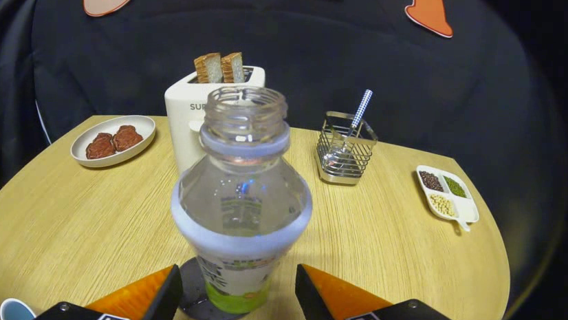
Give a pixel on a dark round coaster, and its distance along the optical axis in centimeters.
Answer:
(196, 298), 14.7 centimeters

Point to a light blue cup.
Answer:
(15, 315)

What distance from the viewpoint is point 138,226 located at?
9.25 inches

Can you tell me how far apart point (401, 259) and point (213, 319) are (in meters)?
0.240

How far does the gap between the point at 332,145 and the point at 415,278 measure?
0.248m

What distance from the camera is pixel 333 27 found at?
15.02 inches

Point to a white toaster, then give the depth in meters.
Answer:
[192,109], 0.231 meters

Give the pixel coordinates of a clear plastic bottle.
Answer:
(241, 212)

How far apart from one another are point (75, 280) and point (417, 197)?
53.8cm

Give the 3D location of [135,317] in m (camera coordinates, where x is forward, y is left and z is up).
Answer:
(0.058, 0.060, -0.078)

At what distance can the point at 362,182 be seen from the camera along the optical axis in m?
0.372

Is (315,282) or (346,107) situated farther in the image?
(346,107)

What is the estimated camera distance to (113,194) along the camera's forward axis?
27.2 cm

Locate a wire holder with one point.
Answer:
[344,146]

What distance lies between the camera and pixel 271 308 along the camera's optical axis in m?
0.176

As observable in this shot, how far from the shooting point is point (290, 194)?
0.095m

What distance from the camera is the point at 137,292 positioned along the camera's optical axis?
0.079 m

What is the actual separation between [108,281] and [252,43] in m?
0.526

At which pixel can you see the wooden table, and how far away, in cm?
(69,226), 19.8 cm

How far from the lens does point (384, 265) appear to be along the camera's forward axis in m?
0.232

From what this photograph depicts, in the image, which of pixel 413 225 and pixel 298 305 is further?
pixel 413 225

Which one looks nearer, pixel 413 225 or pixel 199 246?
pixel 199 246

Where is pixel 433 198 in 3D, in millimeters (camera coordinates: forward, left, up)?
(332, -272, -68)
